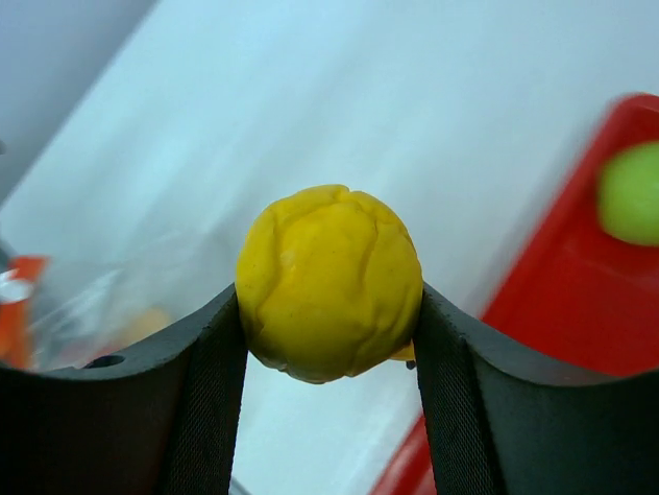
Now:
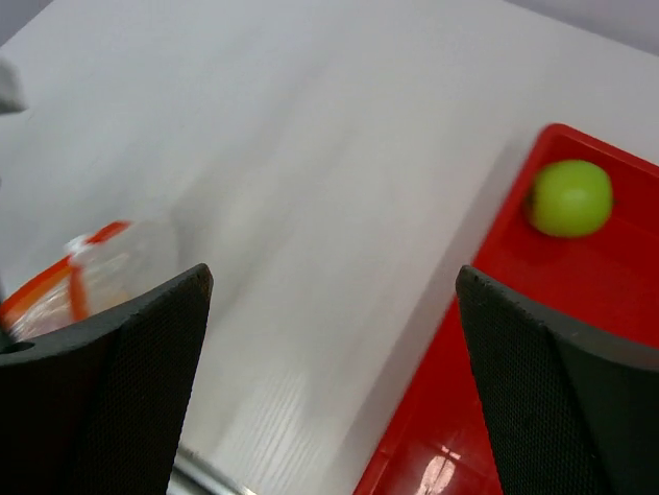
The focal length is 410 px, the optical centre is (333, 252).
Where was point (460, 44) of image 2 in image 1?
out of view
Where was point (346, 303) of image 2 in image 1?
hidden
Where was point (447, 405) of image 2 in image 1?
hidden
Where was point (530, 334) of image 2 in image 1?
on the gripper
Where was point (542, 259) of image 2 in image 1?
[620, 272]
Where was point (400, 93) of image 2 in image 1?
[446, 76]
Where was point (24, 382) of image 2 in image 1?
on the gripper
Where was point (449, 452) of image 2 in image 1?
hidden
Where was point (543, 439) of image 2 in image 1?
on the gripper
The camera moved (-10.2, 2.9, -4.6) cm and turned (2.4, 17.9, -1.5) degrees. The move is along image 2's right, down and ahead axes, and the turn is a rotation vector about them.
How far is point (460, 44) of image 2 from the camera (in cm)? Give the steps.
Match in image 1: out of view, so can't triangulate
Estimated depth: about 55.0 cm
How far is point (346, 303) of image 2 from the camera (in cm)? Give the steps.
Match in image 1: hidden, so can't triangulate
Estimated depth: about 42.7 cm
